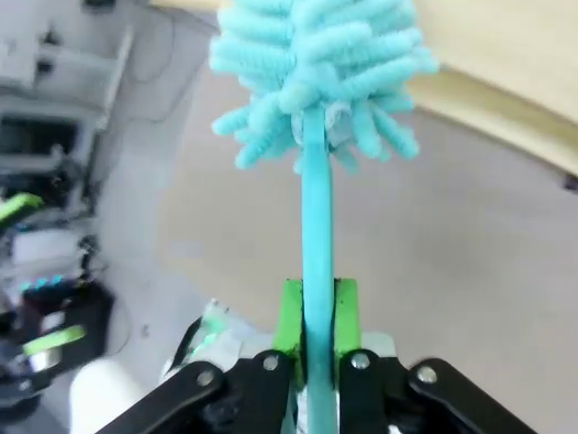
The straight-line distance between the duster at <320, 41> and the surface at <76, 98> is 251.2 cm.
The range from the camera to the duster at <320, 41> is 12.1 cm.
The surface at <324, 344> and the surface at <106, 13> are 255.6 cm apart.
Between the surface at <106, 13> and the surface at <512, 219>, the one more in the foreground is the surface at <512, 219>.
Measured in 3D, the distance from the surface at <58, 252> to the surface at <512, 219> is 221.9 cm.
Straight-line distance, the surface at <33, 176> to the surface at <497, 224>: 200.2 cm.
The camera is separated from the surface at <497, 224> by 48.3 cm.
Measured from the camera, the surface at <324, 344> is 12.4 cm away.
